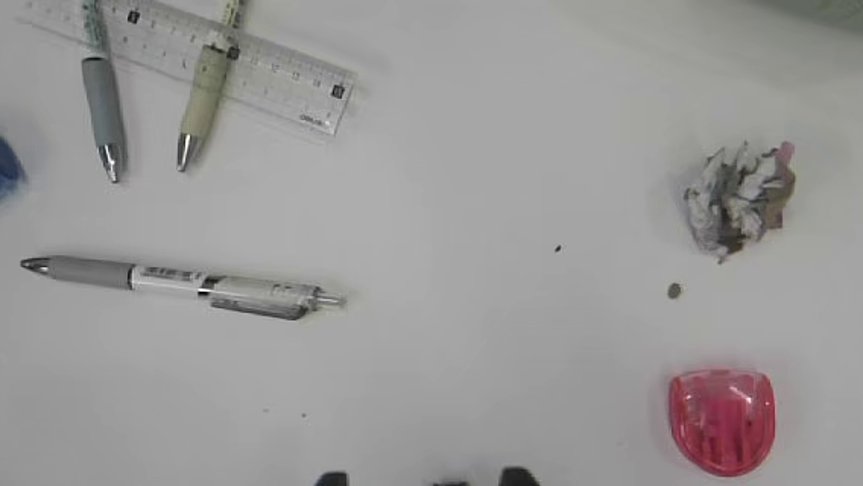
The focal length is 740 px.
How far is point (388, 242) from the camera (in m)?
0.324
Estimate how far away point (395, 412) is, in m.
0.322
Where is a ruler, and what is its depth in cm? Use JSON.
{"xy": [274, 79], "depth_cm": 32.9}
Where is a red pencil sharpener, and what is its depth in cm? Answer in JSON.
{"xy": [722, 409], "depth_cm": 28.7}
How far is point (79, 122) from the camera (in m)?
0.347
